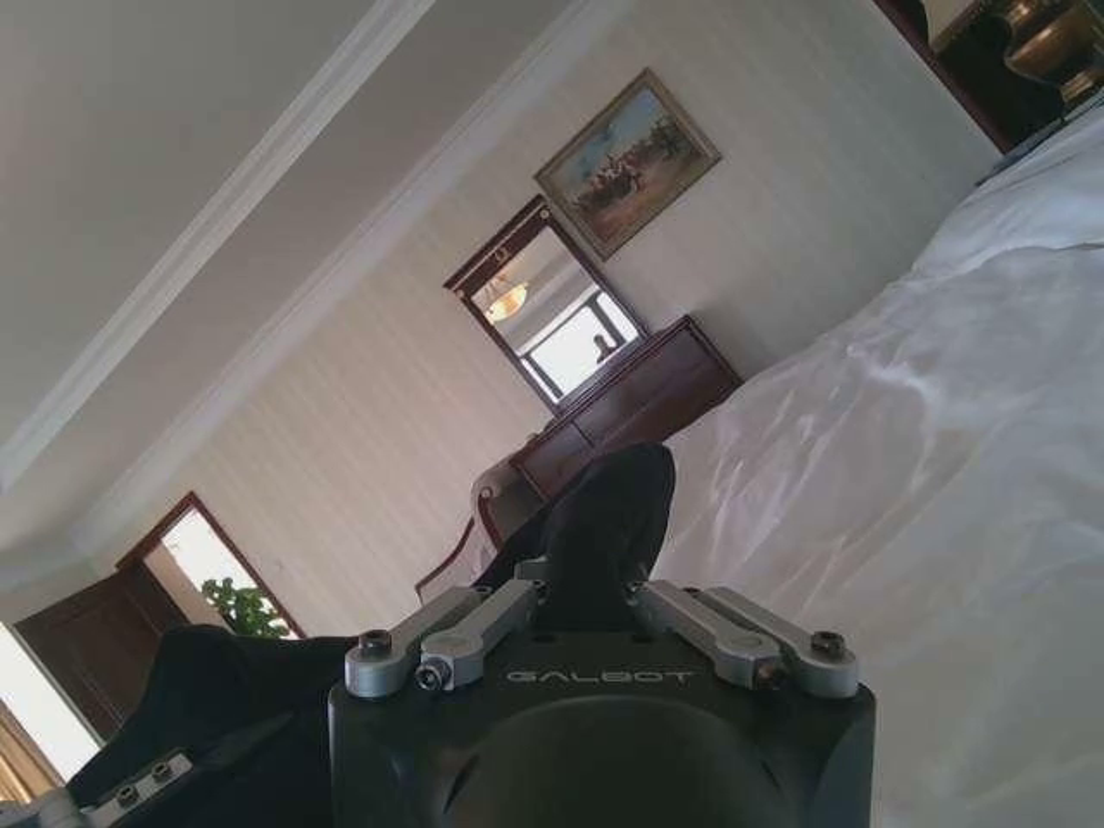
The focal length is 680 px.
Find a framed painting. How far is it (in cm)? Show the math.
Pixel: (630, 163)
Opposite edges: (566, 217), (685, 112)
Apparent size = √((685 - 566)² + (217 - 112)²) = 159 px
Actual size ≈ 79.3 cm
Depth = focal length · actual size / apparent size = 680 · 79.3 / 159 = 339.1 cm
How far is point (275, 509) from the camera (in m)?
4.372
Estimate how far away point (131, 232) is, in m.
2.785
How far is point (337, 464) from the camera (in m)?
4.216
